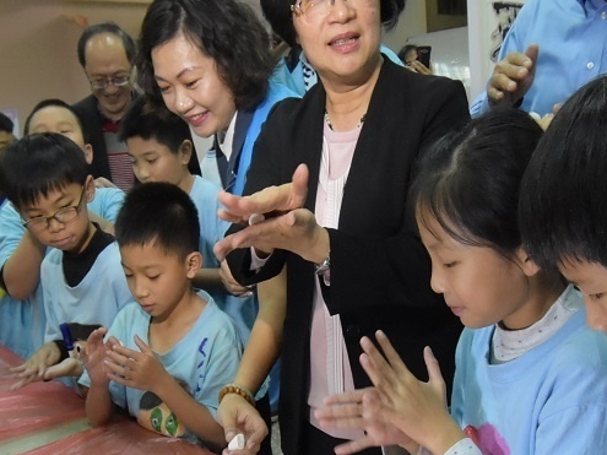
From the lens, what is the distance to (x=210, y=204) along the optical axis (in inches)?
86.8

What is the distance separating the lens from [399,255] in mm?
1209

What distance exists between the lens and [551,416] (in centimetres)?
94

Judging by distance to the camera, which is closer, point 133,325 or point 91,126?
point 133,325

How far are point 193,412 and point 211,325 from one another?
0.23 meters

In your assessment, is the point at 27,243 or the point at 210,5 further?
the point at 27,243

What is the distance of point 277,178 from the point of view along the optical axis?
60.0 inches

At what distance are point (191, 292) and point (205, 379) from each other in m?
0.23

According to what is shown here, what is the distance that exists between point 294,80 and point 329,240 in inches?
36.3

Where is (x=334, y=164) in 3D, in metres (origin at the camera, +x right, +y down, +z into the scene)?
(0.06, -0.11, 1.45)

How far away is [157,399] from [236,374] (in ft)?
0.73

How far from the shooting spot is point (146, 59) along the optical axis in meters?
1.86

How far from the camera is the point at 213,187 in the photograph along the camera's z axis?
91.3 inches

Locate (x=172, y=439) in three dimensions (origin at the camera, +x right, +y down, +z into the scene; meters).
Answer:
(-0.28, 0.46, 1.65)

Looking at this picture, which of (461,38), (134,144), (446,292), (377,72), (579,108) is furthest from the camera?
(461,38)

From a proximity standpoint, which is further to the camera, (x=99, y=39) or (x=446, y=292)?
(x=99, y=39)

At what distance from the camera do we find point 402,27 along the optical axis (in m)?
8.38

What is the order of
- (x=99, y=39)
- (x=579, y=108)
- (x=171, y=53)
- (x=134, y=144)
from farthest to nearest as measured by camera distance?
(x=99, y=39), (x=134, y=144), (x=171, y=53), (x=579, y=108)

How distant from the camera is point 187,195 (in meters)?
1.93

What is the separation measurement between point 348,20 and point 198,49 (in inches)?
19.8

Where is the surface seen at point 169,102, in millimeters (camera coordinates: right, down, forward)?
(-297, -274, 1785)

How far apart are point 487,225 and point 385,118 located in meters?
0.44

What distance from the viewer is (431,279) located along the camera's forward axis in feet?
3.84
